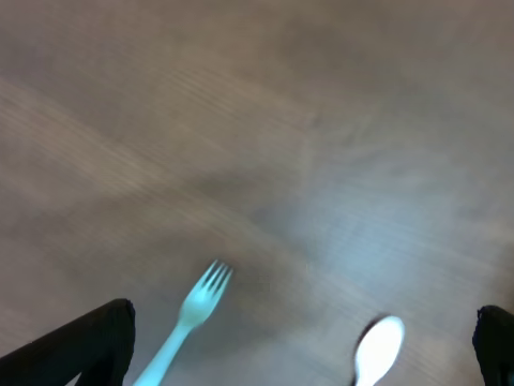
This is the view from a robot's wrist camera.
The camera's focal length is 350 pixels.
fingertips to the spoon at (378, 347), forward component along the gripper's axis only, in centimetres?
Something like 14.5cm.
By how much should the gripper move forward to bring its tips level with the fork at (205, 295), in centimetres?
The fork at (205, 295) is 15.9cm ahead.
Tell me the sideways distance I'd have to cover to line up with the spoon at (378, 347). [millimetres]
About 64mm to the right.
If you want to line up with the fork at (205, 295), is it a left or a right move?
My answer: left.
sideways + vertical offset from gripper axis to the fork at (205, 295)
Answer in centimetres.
Shift 8.7cm to the left and 13.7cm down.
